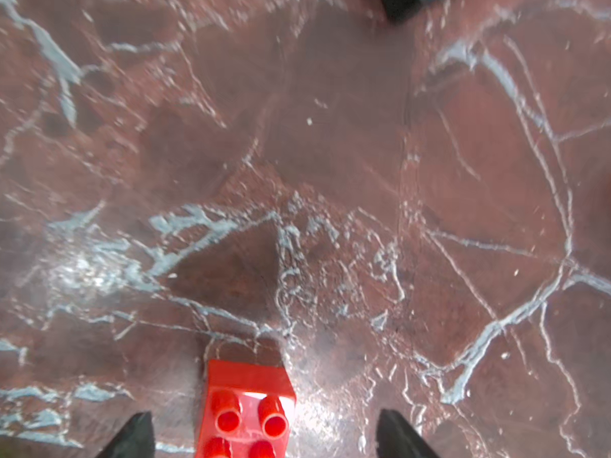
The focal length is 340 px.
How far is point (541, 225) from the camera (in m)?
0.149
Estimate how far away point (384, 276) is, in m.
0.140
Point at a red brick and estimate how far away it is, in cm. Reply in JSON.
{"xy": [244, 424], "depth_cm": 11.5}
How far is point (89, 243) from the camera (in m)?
0.119
